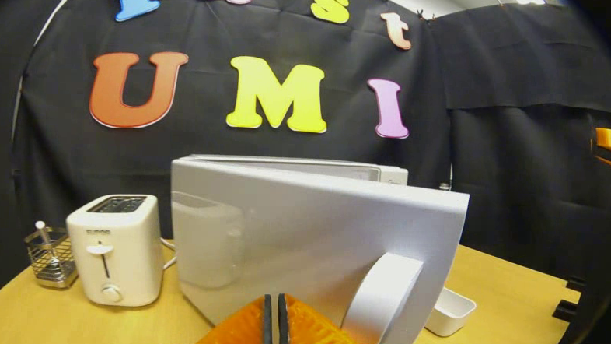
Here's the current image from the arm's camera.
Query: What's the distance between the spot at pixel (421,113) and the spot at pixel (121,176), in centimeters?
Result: 119.7 cm
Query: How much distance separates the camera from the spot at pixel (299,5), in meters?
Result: 0.804 m
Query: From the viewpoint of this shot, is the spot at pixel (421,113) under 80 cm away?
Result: no
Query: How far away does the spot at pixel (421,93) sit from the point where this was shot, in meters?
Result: 1.041 m
